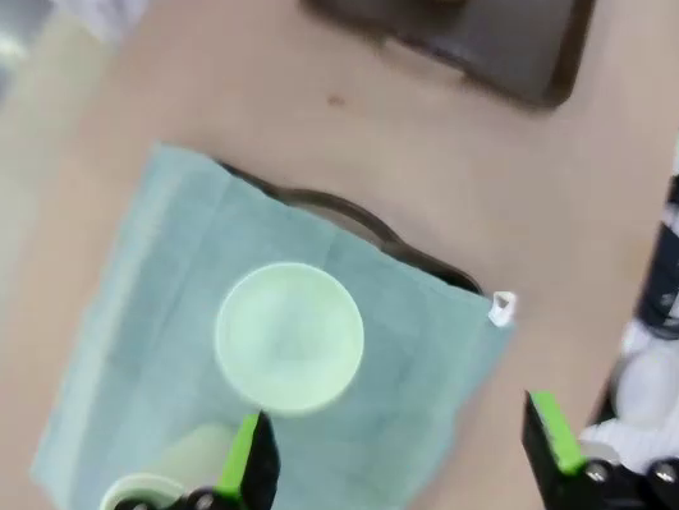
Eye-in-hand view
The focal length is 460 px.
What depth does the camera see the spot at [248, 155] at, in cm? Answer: Looks like 41.0 centimeters.
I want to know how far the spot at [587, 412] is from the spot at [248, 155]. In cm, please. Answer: roughly 41.1 centimeters
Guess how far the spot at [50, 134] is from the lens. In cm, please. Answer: Around 41.0 centimeters.
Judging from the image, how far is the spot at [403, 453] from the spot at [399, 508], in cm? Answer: roughly 5.2 centimeters
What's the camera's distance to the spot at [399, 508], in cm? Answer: 36.6 centimeters from the camera.
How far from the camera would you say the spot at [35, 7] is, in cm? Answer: 45.4 centimeters or so.
